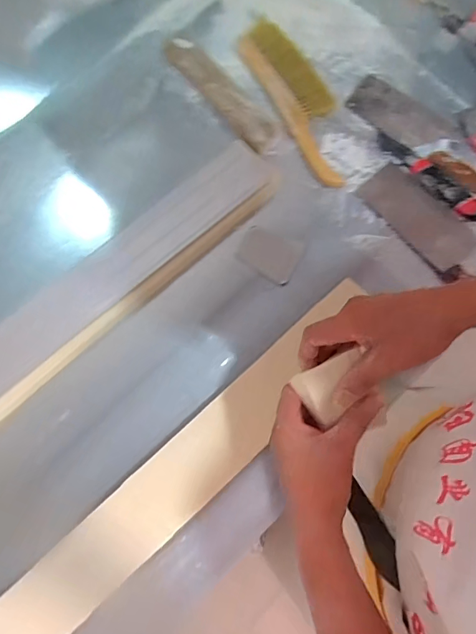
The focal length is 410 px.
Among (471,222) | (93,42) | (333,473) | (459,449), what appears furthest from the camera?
(93,42)

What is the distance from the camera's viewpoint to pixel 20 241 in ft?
2.384

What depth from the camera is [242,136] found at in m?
0.709

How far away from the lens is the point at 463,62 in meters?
0.738

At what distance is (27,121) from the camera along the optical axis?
75.4 cm

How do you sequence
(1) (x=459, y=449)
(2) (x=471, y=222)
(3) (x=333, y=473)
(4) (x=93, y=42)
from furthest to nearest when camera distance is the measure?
(4) (x=93, y=42) → (2) (x=471, y=222) → (3) (x=333, y=473) → (1) (x=459, y=449)

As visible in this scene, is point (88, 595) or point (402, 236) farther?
point (402, 236)

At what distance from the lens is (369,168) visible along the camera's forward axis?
73.2 centimetres

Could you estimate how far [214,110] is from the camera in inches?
28.81

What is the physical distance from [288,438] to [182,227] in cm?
42.6

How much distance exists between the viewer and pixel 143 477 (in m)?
0.599

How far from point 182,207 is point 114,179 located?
0.173 meters

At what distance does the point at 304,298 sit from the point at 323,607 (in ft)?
1.453

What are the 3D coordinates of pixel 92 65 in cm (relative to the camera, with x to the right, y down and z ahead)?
(-28.0, -48.3, 78.2)

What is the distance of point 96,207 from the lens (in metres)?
0.742

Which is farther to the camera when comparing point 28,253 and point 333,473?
point 28,253

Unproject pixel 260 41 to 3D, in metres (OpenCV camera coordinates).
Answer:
(0.040, -0.483, 0.714)

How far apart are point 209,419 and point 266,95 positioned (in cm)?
56.9

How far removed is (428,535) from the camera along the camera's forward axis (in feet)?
0.988

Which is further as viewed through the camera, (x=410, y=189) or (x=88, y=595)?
(x=410, y=189)

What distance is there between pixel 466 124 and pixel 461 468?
2.214ft

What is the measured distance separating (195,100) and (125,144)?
0.154 metres

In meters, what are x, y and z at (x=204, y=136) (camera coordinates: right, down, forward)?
(-0.060, -0.326, 0.732)
